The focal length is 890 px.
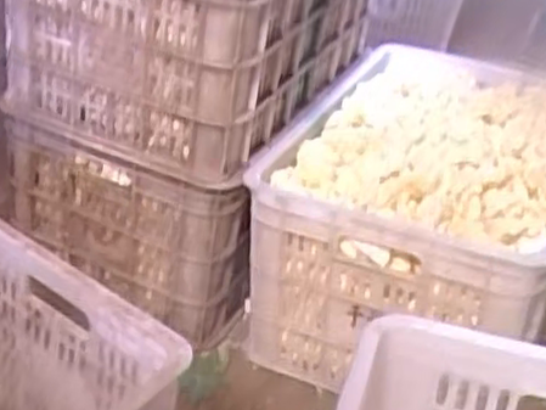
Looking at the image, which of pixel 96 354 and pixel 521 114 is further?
pixel 521 114

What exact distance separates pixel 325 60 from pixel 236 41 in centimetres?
27.7

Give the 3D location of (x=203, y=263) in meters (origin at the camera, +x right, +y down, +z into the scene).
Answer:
(-0.091, 0.077, 1.175)

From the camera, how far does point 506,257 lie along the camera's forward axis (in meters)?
0.988

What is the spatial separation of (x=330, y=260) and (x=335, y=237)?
38 mm

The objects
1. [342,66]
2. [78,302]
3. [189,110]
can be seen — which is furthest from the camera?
[342,66]

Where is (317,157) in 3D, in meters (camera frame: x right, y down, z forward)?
(0.058, -0.063, 1.186)

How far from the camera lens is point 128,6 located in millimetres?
1046

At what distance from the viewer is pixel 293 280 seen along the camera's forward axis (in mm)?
1141

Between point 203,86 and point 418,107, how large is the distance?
371 millimetres

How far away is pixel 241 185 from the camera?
1.095 m

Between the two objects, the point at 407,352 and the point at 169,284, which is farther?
the point at 169,284

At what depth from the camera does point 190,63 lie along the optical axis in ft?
3.355

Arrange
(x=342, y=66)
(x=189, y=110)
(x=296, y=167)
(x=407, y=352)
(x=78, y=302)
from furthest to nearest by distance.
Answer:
(x=342, y=66)
(x=296, y=167)
(x=189, y=110)
(x=78, y=302)
(x=407, y=352)

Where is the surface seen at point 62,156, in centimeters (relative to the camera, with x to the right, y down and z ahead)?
(-28.5, -6.6, 118.6)

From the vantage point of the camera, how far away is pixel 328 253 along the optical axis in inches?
42.44

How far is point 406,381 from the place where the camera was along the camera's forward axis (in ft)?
2.686

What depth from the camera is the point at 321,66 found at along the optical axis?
4.100ft

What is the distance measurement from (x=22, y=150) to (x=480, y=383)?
0.713 metres

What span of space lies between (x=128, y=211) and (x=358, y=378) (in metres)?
0.562

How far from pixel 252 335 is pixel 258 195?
9.17 inches

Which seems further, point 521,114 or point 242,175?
point 521,114

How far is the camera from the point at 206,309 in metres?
1.212
